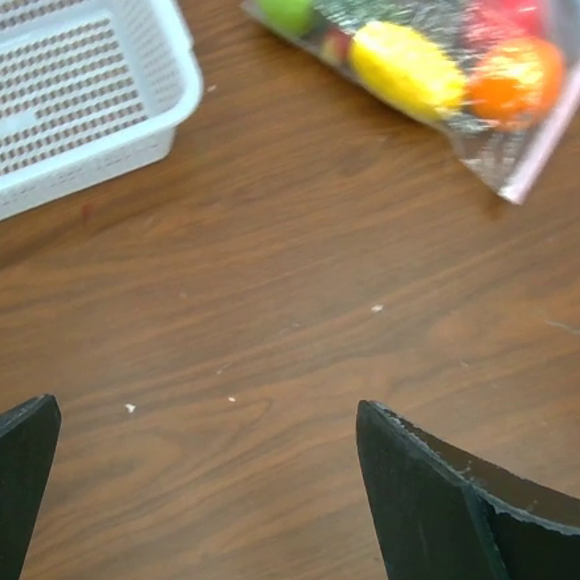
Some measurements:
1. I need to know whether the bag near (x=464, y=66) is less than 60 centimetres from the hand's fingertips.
yep
